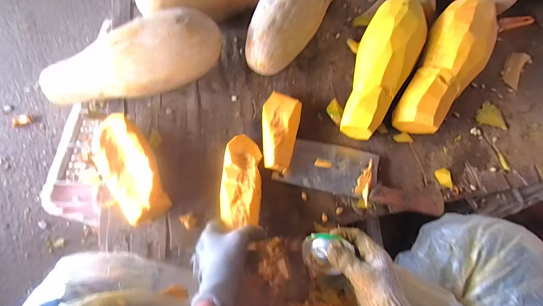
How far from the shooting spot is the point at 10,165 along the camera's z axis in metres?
0.910

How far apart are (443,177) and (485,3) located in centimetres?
34.1

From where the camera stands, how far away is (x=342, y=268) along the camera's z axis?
14.21 inches

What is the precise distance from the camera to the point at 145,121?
56.9cm

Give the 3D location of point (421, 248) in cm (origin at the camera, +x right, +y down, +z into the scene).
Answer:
(23.6, 15.0, 43.2)

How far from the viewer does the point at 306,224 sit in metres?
0.486

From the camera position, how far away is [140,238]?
0.468m

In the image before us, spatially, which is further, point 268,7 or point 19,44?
point 19,44

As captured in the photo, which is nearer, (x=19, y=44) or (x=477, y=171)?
(x=477, y=171)

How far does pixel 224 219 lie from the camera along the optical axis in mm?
443

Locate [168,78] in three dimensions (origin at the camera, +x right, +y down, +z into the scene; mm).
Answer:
(-192, -139, 511)

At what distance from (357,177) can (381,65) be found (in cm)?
20.6

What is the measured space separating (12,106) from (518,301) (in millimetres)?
1497

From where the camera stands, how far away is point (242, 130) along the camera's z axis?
562 millimetres

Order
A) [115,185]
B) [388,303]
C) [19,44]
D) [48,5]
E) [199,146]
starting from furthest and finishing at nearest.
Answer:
[48,5] > [19,44] > [199,146] > [115,185] > [388,303]

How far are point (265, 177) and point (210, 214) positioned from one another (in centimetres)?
11.9

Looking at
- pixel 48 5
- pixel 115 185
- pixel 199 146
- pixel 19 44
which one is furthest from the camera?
pixel 48 5

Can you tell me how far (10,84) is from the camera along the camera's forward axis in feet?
3.516

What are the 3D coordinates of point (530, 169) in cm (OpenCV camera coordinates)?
(48.4, 3.1, 51.3)

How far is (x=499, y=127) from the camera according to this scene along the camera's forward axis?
543 mm

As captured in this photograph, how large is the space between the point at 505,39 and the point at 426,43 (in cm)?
24.5

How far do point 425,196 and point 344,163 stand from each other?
0.150 metres

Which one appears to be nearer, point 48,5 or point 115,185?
point 115,185
